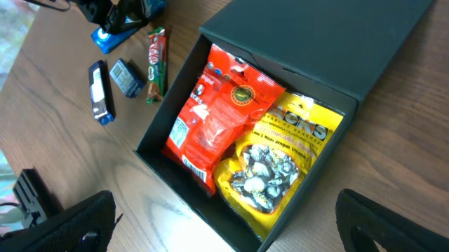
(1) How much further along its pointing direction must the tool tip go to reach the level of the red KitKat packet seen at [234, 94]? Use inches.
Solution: About 7.5 inches.
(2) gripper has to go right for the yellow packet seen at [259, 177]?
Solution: Yes
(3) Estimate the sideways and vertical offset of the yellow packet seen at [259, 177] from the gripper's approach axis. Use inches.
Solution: It's 1.6 inches right and 3.5 inches down.
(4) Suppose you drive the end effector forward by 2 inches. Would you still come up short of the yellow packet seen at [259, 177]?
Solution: Yes
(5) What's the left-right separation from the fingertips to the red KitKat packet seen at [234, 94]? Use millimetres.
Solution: 13 millimetres right, more or less.
